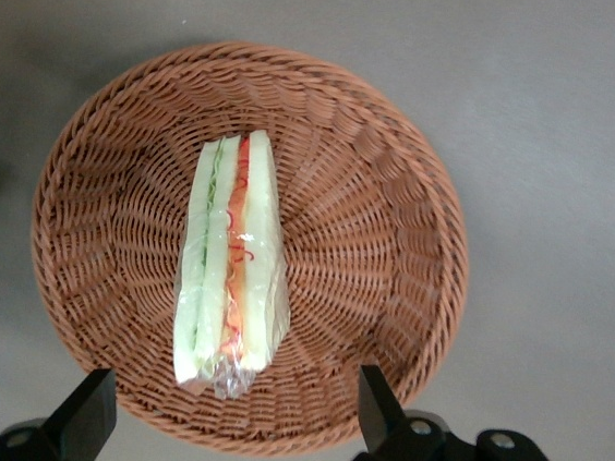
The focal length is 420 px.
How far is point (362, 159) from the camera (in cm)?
29.8
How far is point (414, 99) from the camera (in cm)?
29.3
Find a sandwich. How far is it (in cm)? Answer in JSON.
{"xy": [230, 254], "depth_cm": 23.5}
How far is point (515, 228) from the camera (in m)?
0.309
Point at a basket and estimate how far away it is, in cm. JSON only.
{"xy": [381, 221], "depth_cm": 30.5}
